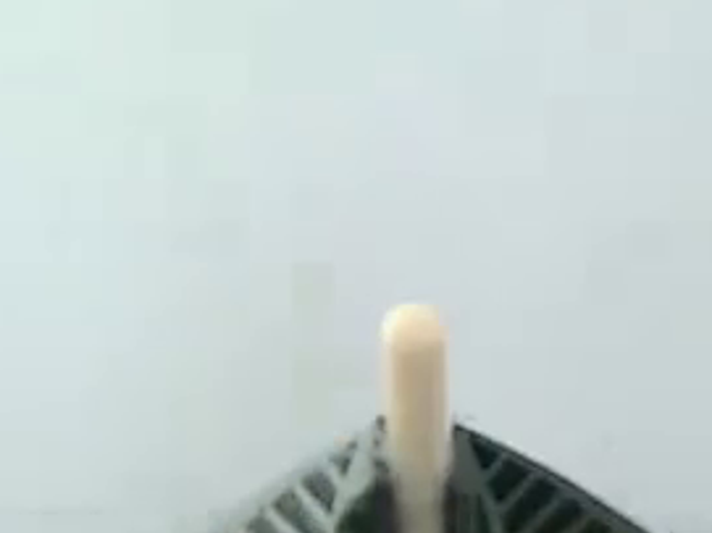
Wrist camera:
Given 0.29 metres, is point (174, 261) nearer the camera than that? no
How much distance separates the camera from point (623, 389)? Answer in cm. 55.0 centimetres
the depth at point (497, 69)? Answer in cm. 44.5 centimetres
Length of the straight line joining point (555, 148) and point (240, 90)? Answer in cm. 12.7 centimetres
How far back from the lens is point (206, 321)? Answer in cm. 48.6 centimetres
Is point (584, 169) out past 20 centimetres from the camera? yes
